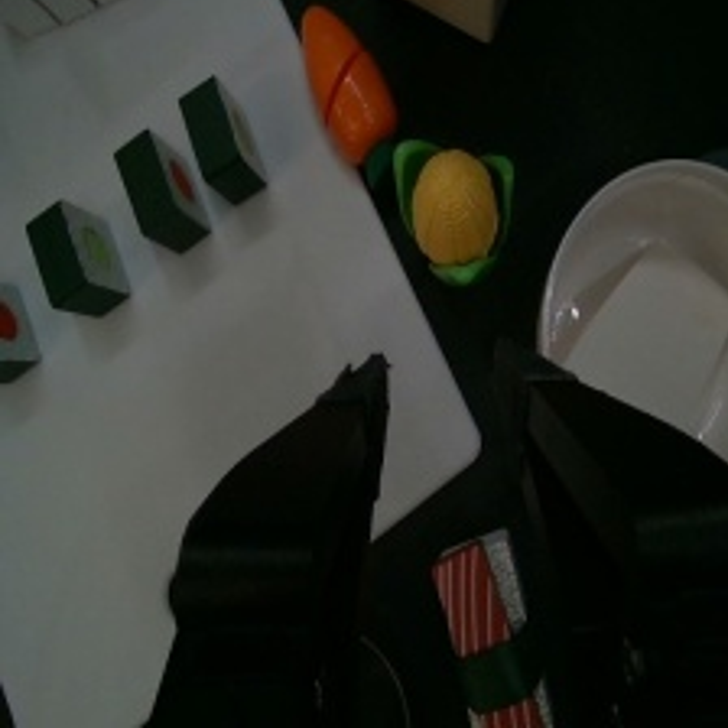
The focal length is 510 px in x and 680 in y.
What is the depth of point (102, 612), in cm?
29.2
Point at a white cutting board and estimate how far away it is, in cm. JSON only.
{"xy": [128, 420], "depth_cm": 30.3}
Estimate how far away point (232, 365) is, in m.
0.302
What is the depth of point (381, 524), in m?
0.288
